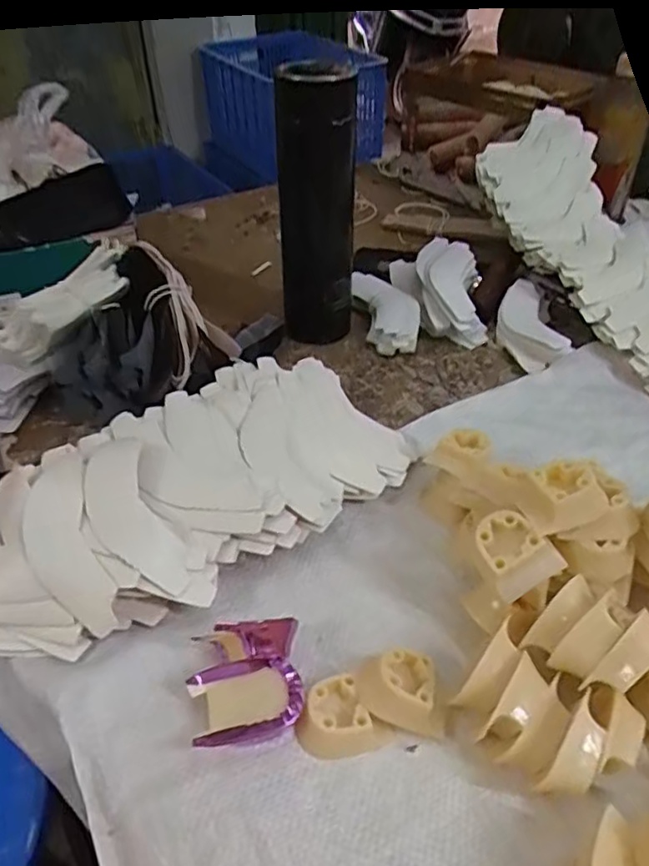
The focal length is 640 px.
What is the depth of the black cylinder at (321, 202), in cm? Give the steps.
Edges: (315, 59), (315, 345)
Real size ≈ 25.4 cm
Size in pixels = 345 − 59 = 286 px
Distance from the camera = focal length × real size ÷ size in pixels = 640 × 25.4 ÷ 286 = 56.8 cm
